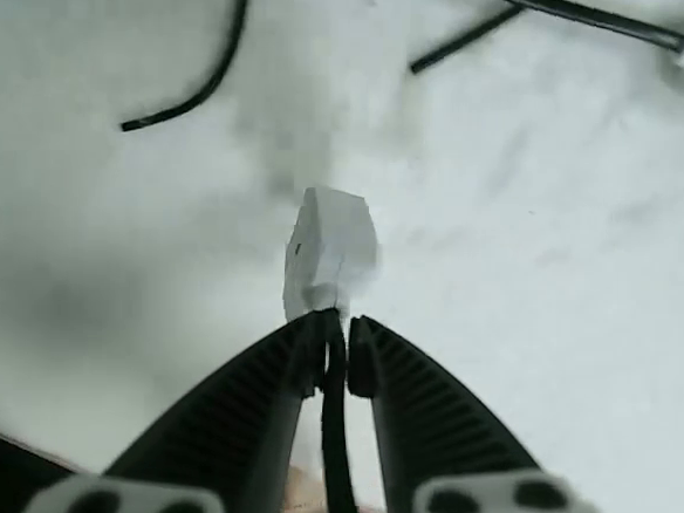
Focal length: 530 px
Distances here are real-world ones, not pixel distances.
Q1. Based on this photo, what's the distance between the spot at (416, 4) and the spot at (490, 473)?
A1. 0.150 metres

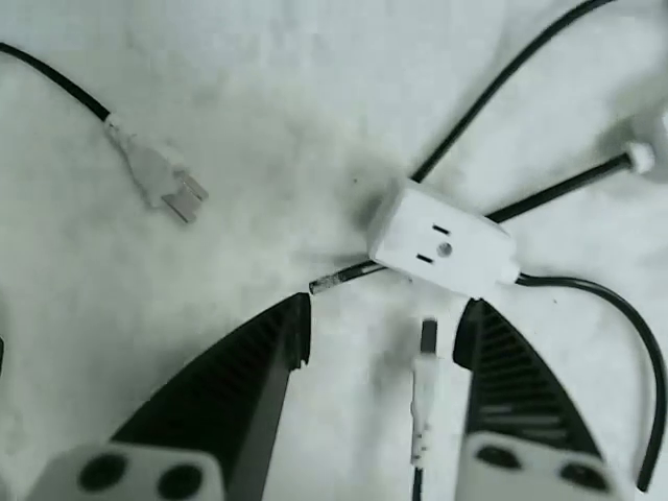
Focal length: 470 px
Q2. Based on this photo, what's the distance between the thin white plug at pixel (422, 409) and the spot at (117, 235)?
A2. 0.149 metres

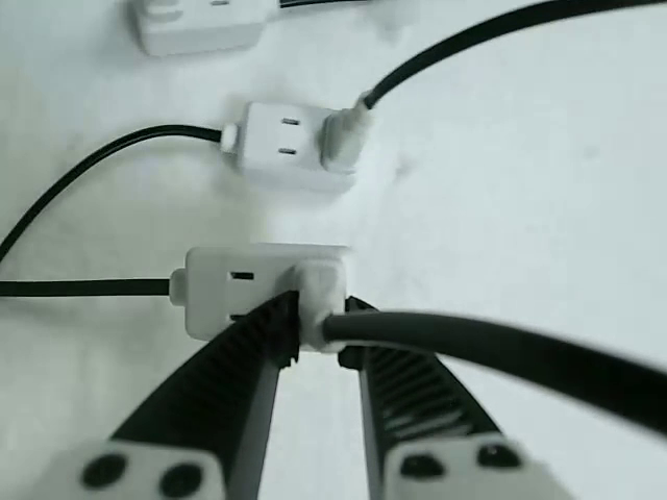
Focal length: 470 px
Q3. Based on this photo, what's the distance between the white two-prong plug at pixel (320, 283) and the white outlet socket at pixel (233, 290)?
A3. 0.023 metres

